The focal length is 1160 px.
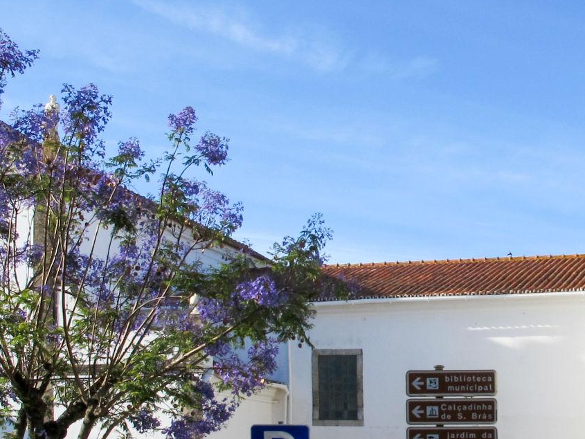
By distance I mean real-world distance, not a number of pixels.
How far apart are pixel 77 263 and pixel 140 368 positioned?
6.95ft

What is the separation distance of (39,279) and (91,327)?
1.86m

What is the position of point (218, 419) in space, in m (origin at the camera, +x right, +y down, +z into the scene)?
(-0.88, 2.42, 14.19)

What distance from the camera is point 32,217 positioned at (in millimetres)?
18642

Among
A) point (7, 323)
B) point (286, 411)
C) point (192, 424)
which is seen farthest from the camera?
point (286, 411)

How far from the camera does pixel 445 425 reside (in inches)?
491

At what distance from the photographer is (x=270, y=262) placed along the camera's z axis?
12.8 m

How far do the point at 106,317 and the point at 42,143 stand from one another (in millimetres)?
1971

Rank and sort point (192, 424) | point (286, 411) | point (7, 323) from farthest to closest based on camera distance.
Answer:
point (286, 411) > point (192, 424) > point (7, 323)

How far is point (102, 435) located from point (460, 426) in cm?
375

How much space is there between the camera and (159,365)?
1292cm

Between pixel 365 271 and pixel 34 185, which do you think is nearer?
pixel 34 185

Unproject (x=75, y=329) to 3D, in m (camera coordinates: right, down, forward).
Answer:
(-2.29, 1.18, 12.77)

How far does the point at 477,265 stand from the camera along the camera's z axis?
927 inches

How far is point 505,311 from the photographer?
21.4m

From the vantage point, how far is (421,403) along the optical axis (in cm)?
1258

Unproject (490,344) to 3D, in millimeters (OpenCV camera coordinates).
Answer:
(3693, 2340, 21479)

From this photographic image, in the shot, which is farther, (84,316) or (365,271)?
(365,271)

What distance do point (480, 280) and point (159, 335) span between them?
10.1m

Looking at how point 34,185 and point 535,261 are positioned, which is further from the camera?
point 535,261

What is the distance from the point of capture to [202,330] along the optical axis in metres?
13.0

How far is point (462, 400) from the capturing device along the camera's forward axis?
12410mm

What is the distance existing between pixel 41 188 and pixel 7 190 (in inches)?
25.3
